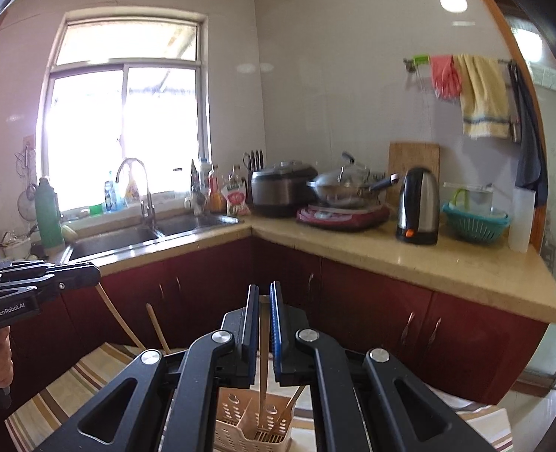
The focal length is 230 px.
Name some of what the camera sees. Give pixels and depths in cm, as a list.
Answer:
- beige slotted utensil basket [247, 424]: 22.8 cm

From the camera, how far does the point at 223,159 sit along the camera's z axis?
4.820ft

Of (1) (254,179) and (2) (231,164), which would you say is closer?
(1) (254,179)

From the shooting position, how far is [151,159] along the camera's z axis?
1232 millimetres

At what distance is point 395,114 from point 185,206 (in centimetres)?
124.4

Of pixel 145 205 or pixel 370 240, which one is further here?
pixel 145 205

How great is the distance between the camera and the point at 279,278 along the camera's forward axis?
0.889m

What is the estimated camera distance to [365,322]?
1.984 ft

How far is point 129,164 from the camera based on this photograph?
1.078 m

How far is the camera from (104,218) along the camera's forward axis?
39.04 inches

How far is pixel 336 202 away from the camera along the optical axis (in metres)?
0.870

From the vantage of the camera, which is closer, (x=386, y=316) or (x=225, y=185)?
(x=386, y=316)

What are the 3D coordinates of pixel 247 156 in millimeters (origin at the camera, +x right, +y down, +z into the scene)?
(-172, -399, 1256)

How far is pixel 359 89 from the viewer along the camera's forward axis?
1.025 metres

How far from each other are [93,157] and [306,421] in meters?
1.524

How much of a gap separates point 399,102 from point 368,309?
0.950 m

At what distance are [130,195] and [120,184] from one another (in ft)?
0.322

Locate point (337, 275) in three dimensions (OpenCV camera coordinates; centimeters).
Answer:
(18.2, 14.9, 66.7)
